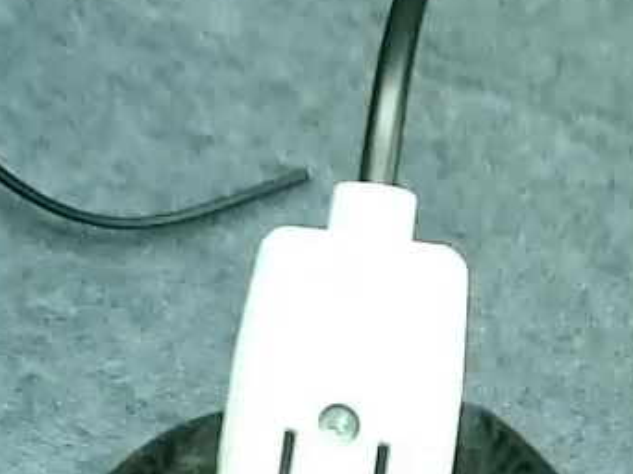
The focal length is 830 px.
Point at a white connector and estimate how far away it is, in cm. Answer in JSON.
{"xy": [347, 378], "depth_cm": 11.1}
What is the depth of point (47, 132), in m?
0.223
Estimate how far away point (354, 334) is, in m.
0.113
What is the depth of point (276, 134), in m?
0.233
